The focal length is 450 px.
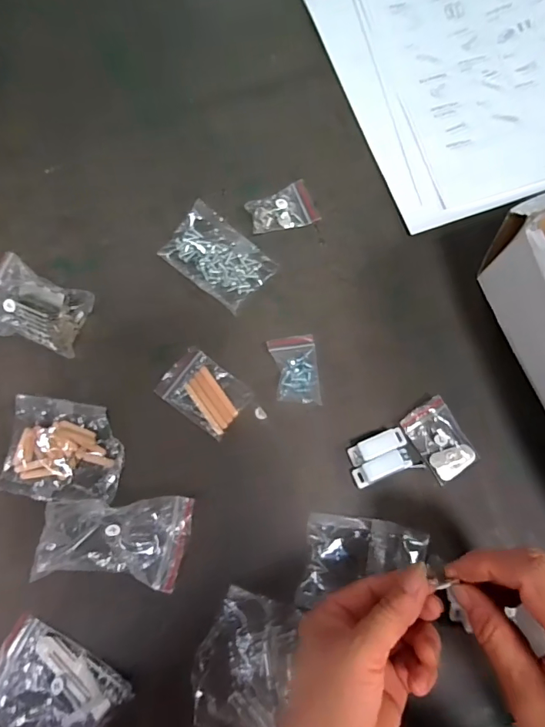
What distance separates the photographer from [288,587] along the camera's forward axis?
0.332 metres

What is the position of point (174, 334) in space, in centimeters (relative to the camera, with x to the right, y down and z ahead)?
(-8.2, -2.4, 38.9)

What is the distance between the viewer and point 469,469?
0.345m

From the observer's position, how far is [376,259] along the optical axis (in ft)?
1.269

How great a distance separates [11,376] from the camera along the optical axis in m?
0.399

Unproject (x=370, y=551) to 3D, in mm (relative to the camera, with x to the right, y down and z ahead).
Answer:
(73, 140, 330)

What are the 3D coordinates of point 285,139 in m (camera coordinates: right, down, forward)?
(0.013, -0.208, 0.425)

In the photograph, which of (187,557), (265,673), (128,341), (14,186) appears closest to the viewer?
(265,673)

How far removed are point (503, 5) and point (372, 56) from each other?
0.134 meters

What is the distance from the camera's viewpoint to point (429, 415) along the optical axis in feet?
1.150

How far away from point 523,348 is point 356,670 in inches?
9.92

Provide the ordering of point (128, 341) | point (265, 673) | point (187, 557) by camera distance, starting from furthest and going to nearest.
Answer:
point (128, 341) > point (187, 557) > point (265, 673)

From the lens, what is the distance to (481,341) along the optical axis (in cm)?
36.6

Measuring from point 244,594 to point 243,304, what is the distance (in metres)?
0.225

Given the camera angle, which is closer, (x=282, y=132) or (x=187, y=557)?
(x=187, y=557)

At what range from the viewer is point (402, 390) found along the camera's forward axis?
362 mm

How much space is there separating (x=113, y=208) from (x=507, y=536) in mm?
431

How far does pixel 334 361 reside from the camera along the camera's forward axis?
1.221ft

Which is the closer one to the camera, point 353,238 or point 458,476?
point 458,476

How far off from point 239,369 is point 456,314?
0.616 ft

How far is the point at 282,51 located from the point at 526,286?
1.084 feet

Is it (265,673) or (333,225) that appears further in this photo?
(333,225)

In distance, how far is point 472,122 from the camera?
41.2 centimetres
